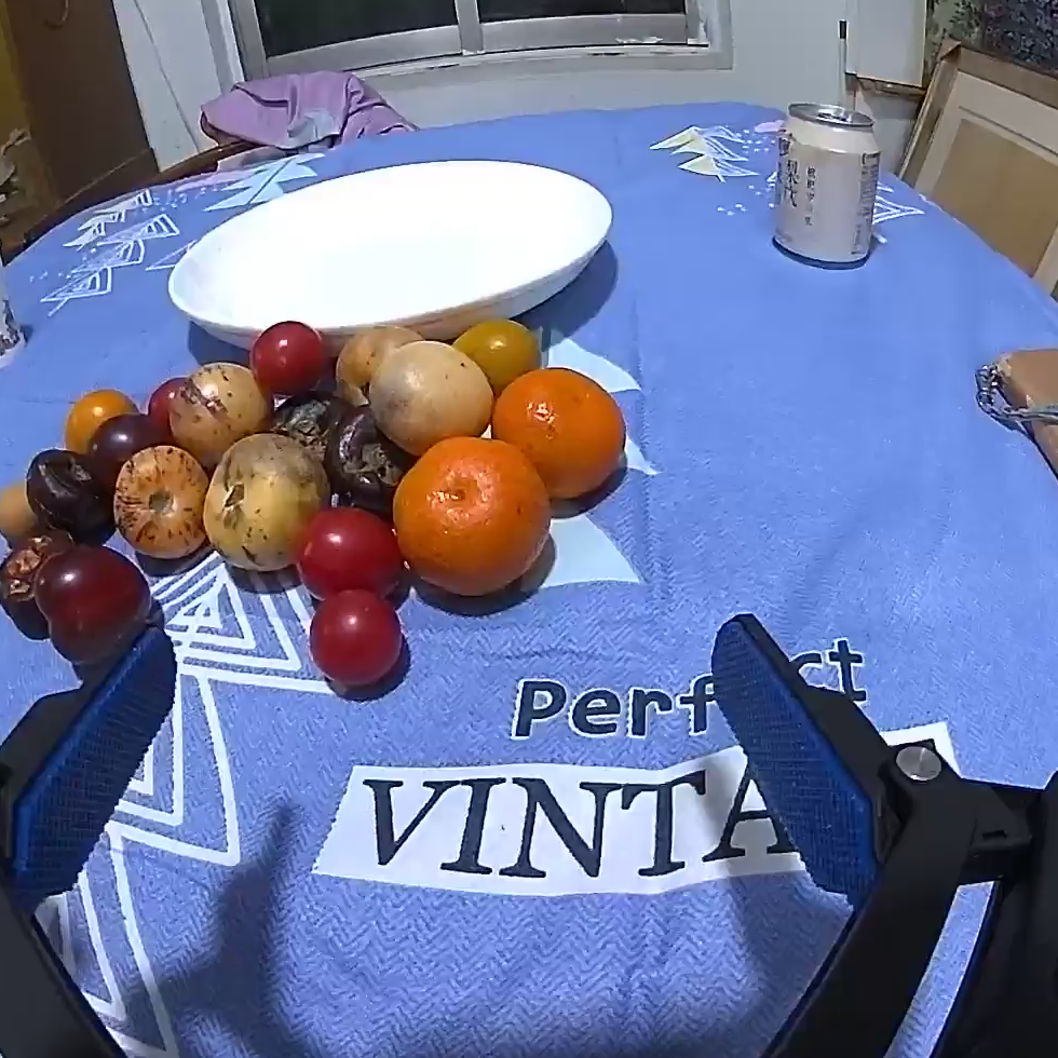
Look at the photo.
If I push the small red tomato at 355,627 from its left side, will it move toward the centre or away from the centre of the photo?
toward the centre
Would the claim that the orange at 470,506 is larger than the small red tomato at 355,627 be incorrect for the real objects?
no
